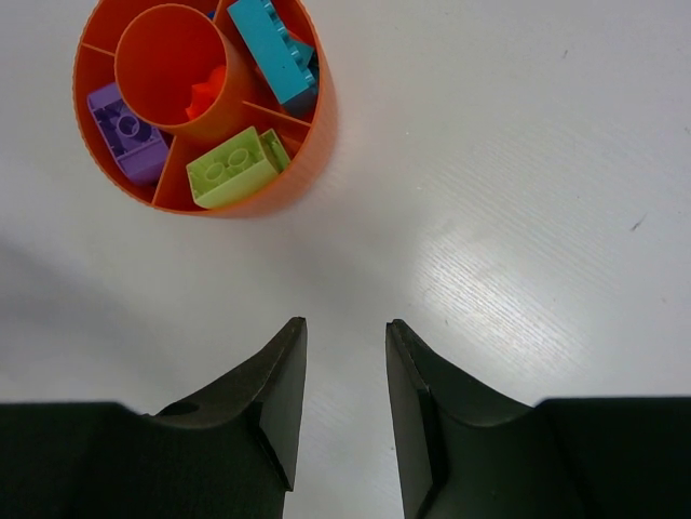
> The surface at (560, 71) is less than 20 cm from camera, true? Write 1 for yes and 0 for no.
0
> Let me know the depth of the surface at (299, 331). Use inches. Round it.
Around 5 in.
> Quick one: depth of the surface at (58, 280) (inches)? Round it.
Around 14 in.
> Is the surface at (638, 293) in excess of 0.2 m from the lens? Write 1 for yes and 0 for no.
1
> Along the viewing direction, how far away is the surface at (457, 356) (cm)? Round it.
Around 32 cm.
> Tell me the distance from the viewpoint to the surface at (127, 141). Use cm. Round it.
Around 25 cm.
